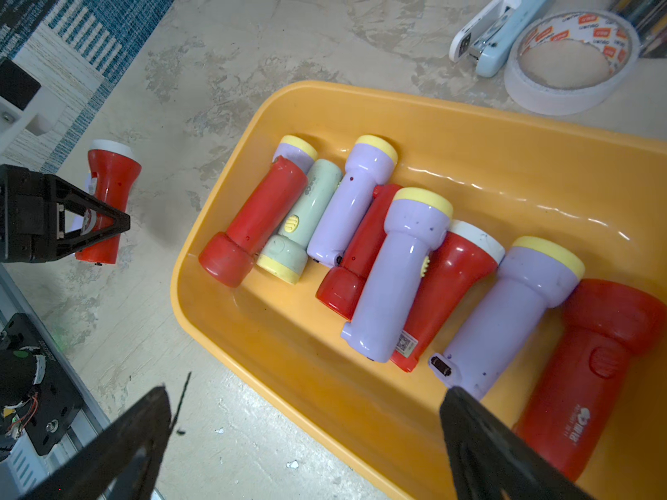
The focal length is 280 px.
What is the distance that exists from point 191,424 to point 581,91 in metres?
0.47

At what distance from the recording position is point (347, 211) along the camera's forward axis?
0.27 metres

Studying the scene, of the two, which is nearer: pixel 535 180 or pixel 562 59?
pixel 535 180

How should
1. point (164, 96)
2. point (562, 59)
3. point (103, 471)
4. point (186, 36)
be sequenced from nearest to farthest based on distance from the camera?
point (103, 471), point (562, 59), point (164, 96), point (186, 36)

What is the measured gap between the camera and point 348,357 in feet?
0.87

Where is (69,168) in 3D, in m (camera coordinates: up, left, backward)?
(0.137, 0.473, -0.457)

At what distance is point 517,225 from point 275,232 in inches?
8.71

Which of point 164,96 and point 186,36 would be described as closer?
point 164,96

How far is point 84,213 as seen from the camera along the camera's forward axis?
0.824ft

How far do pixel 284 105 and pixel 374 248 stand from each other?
171mm

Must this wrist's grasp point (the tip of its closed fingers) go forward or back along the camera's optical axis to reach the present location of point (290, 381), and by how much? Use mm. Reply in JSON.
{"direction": "forward", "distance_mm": 136}

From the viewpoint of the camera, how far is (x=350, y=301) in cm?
23.9

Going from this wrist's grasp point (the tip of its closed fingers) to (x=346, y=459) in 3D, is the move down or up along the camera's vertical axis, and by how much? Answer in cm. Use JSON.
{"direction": "down", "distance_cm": 7.4}

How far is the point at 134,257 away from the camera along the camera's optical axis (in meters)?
0.36

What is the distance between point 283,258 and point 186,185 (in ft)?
0.70

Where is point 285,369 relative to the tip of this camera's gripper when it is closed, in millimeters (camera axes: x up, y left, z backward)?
(-48, 34, -151)

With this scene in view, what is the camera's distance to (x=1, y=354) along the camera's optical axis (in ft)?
0.99

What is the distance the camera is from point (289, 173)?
0.862 feet

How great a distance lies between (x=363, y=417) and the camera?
230mm

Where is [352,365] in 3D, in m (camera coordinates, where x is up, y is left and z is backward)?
(-0.099, -0.016, -0.263)

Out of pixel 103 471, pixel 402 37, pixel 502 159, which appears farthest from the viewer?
pixel 402 37

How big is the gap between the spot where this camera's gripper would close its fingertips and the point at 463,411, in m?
0.05

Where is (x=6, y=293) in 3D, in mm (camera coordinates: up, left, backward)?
(-67, 532, -406)

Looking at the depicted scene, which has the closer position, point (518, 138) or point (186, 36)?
point (518, 138)

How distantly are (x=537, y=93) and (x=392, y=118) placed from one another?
0.13m

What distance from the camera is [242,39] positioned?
1.414 feet

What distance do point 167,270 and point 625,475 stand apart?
1.413ft
